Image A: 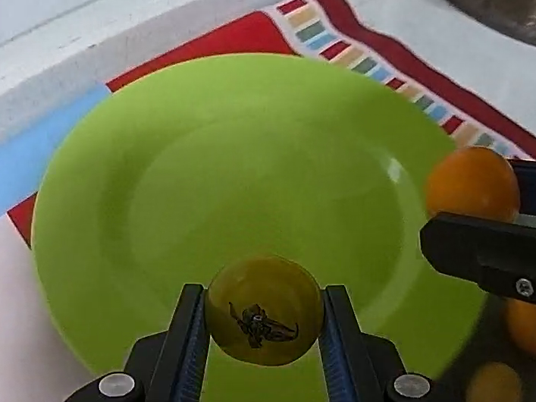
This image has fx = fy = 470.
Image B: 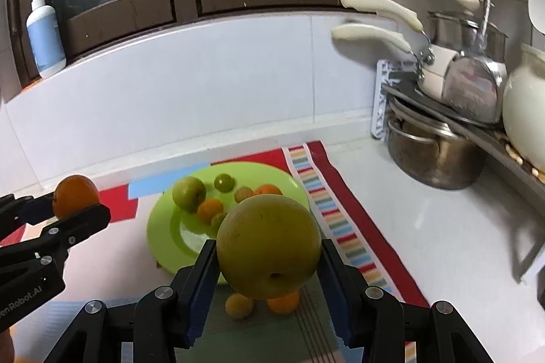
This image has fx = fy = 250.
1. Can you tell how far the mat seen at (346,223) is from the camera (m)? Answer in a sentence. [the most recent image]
As far as I can tell, the mat seen at (346,223) is 0.312 meters from the camera.
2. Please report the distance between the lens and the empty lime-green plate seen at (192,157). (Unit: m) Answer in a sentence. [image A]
The empty lime-green plate seen at (192,157) sits 0.251 meters from the camera.
